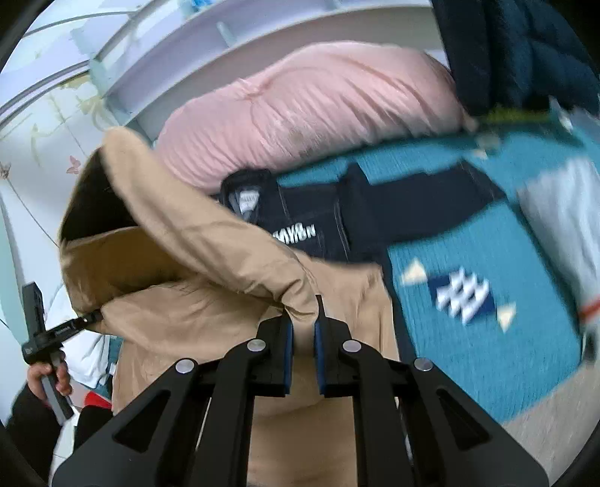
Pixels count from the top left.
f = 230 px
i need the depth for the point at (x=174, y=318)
0.205 m.
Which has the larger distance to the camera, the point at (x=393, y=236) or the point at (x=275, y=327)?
The point at (x=393, y=236).
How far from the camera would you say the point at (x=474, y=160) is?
0.361 m.
